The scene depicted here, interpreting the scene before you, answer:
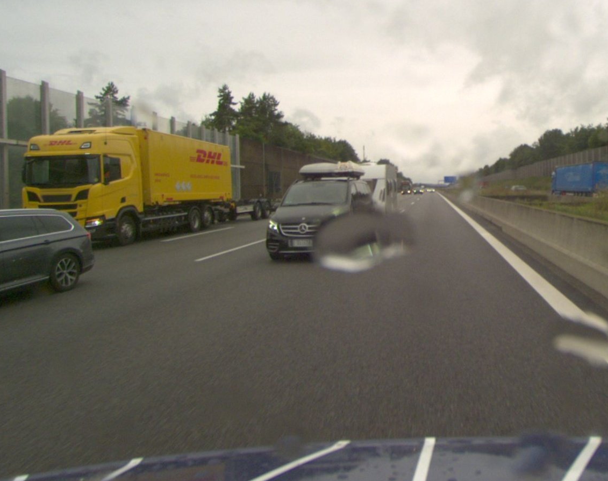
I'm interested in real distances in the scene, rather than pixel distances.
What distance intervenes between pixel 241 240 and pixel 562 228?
12129mm

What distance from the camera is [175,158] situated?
68.3ft

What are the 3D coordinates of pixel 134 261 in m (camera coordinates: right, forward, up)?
(-4.12, 14.47, -0.48)

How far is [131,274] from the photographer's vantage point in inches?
473

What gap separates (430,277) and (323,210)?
3.28 metres

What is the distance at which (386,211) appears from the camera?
1684 centimetres

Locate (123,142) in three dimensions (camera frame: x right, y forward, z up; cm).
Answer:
(-558, 1798, 332)

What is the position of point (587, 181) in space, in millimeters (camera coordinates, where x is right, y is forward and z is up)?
(28465, 43625, 5668)

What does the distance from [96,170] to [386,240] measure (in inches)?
415

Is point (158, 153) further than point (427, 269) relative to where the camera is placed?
Yes

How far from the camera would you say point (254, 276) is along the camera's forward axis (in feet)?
33.9

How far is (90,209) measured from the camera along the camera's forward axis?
16.9 metres

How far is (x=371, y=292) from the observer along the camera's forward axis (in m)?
7.90

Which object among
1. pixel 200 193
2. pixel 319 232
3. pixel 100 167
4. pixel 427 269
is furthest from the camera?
pixel 200 193

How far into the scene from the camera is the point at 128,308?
332 inches

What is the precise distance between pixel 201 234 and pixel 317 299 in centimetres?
1513

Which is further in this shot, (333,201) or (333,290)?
(333,201)

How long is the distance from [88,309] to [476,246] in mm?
8580

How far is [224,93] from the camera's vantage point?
80399 millimetres

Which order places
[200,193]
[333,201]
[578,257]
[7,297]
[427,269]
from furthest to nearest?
[200,193] → [333,201] → [427,269] → [7,297] → [578,257]

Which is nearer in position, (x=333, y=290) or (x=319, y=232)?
(x=333, y=290)

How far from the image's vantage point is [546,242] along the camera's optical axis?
361 inches

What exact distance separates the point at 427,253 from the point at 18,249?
767cm
